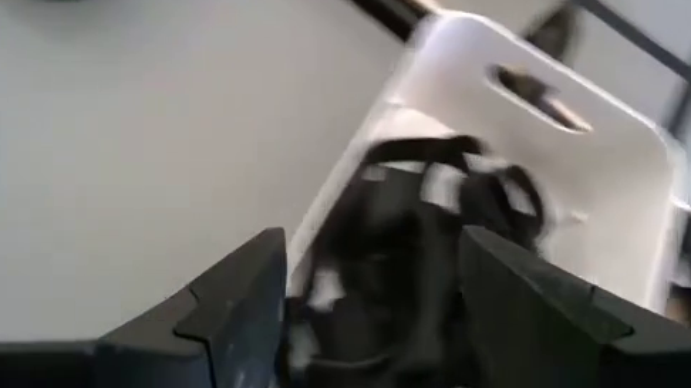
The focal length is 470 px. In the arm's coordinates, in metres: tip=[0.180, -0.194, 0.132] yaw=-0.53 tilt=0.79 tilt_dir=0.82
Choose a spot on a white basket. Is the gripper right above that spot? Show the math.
White basket: pixel (607, 169)
Where the gripper would land: (303, 308)
Gap right in the image ≈ 0.153 m
Gap up in the image ≈ 0.070 m
Image right, in the arm's axes = (cos(yaw), sin(yaw)) = (cos(-0.53), sin(-0.53)) = (0.863, -0.506)
Image up, in the arm's axes = (-sin(yaw), cos(yaw)) = (0.506, 0.863)
Move = gap right · image right + gap up · image up = 0.153 · (0.863, -0.506) + 0.070 · (0.506, 0.863) = (0.167, -0.017) m
Target = tip + move = (0.180, -0.194) + (0.167, -0.017) = (0.347, -0.211) m
Length of the move = √(0.167² + (-0.017)²) = 0.168 m
Lined up (within 0.02 m)? 0.168 ≥ 0.02, so no
